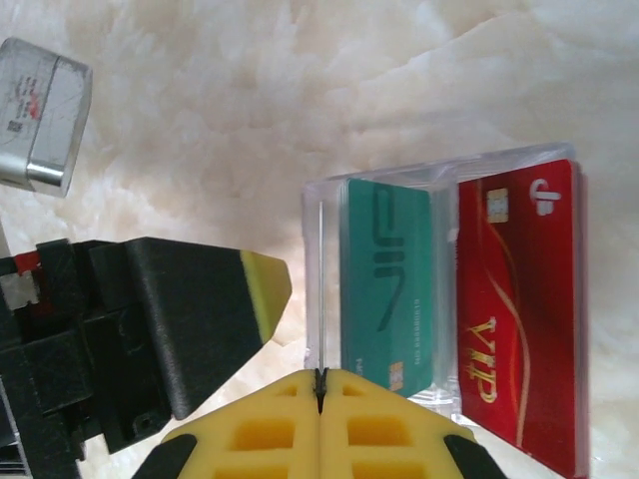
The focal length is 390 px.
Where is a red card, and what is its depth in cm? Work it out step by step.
Position in the image: (520, 331)
Edges: (515, 170), (525, 452)
Apparent span = √((525 - 515)² + (452 - 170)²) = 282 px
Real span ≈ 8.6 cm
Distance from the camera = focal length × real span / apparent span = 390 × 8.6 / 282 = 11.9 cm
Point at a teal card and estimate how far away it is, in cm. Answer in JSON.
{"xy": [386, 225], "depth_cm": 15.0}
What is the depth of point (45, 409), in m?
0.099
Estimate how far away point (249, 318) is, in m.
0.139
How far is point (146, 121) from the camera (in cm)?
28.9
